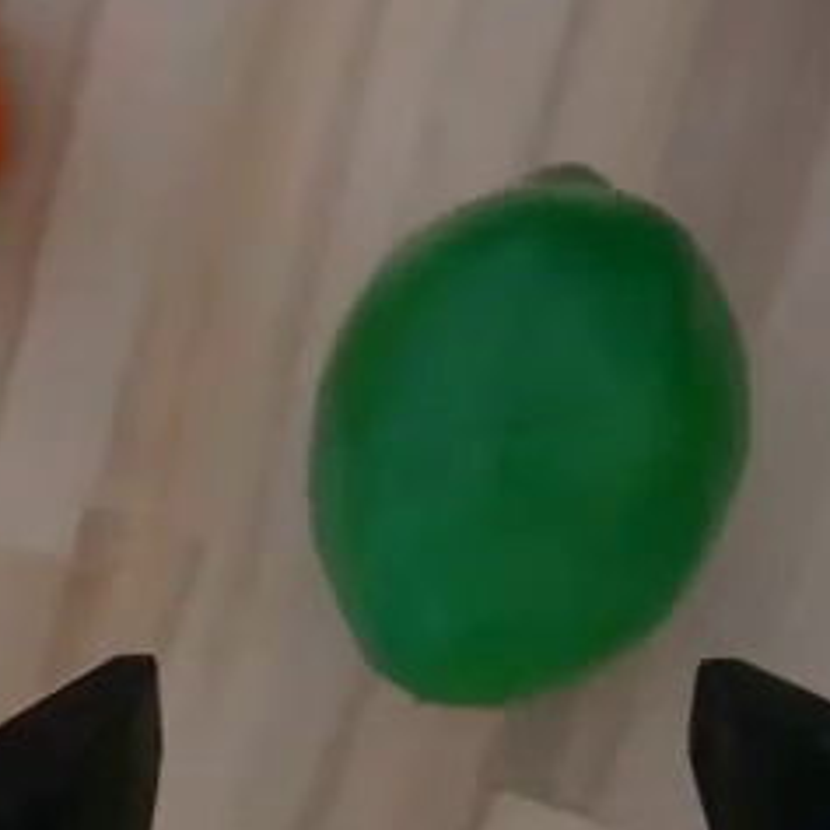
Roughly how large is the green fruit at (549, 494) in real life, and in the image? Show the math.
Physical span ≈ 7.3 cm
Edge pixels: (435, 221), (617, 657)
Span in the image = √((617 − 435)² + (657 − 221)²) = 472 px
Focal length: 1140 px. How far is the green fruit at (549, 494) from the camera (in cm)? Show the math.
Distance = focal length × physical span / span in the image = 1140 × 7.3 / 472 = 17.6 cm
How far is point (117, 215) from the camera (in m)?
0.228
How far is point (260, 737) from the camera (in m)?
0.229
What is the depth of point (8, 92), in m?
0.230
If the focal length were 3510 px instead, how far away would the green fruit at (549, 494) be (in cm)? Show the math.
Distance = focal length × physical span / span in the image = 3510 × 7.3 / 472 = 54.3 cm
